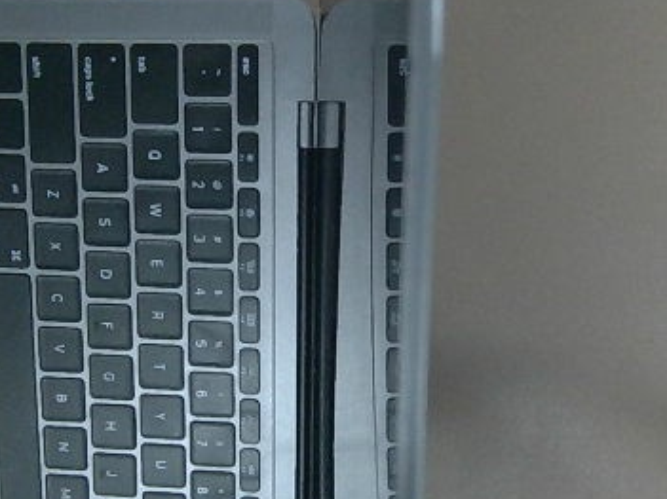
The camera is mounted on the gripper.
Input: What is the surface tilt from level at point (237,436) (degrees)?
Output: 3 degrees
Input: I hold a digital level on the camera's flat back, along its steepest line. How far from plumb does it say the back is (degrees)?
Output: 76 degrees
